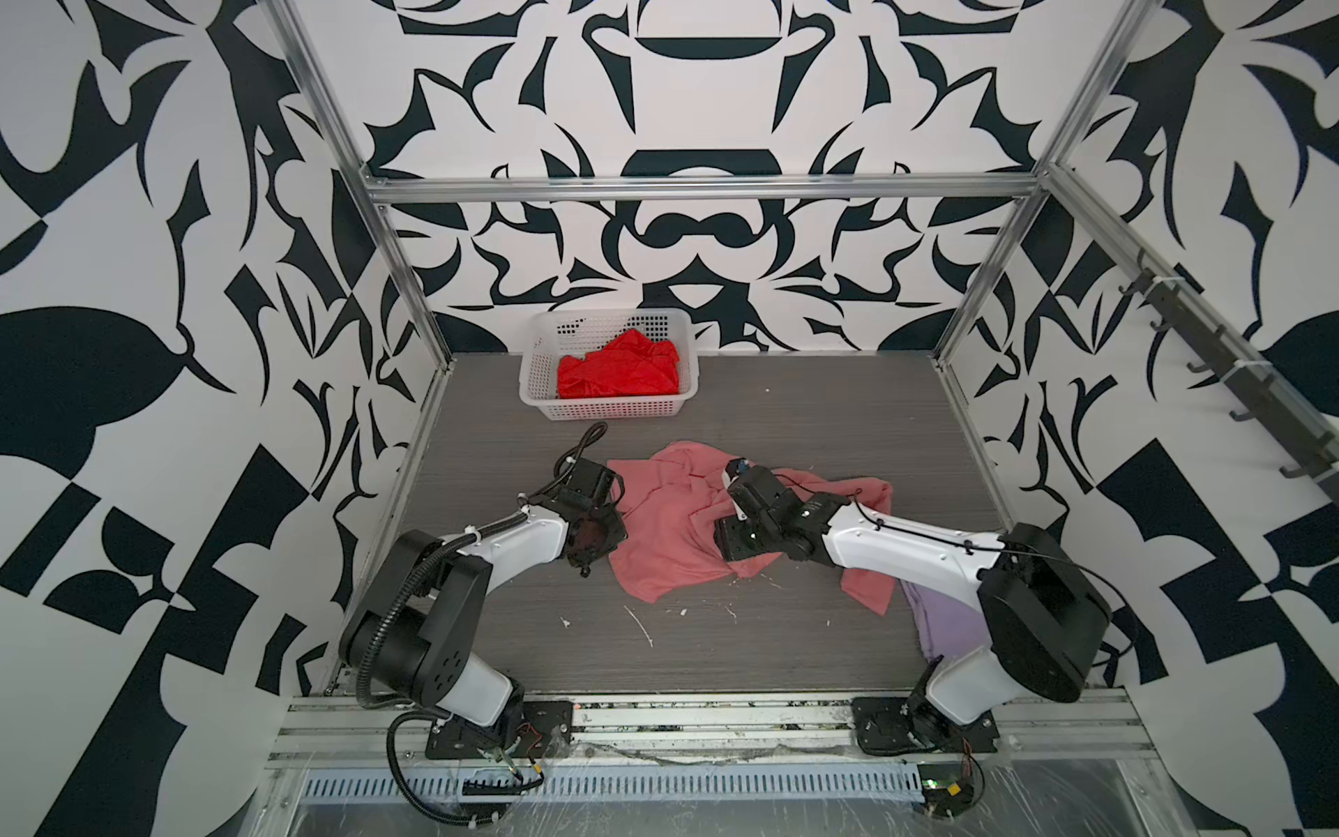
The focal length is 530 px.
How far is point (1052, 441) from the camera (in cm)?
93.3
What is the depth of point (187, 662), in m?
0.62
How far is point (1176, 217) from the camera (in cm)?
71.3
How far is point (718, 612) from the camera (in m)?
0.86
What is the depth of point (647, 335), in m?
1.21
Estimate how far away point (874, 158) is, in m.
0.94
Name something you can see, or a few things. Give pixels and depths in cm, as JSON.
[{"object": "white plastic basket", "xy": [577, 363], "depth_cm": 118.8}, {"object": "small green circuit board", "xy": [943, 786], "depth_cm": 71.9}, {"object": "red t shirt", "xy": [633, 364], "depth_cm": 113.9}, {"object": "white slotted cable duct", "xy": [745, 782], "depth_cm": 71.5}]
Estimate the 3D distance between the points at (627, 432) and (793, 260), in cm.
49.6
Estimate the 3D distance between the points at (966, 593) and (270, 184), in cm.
100.4
